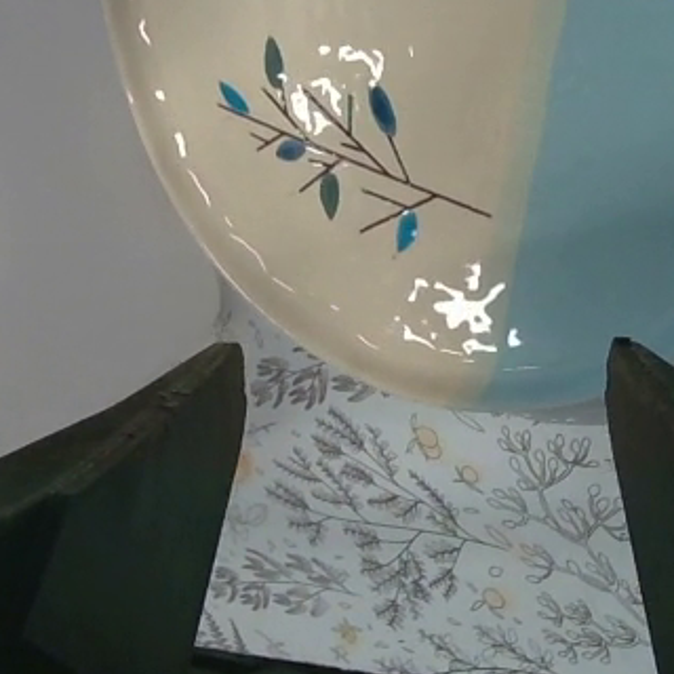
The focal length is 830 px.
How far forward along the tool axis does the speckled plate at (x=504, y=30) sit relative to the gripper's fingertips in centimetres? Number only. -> 7.2
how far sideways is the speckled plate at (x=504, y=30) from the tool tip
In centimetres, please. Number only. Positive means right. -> +1.7
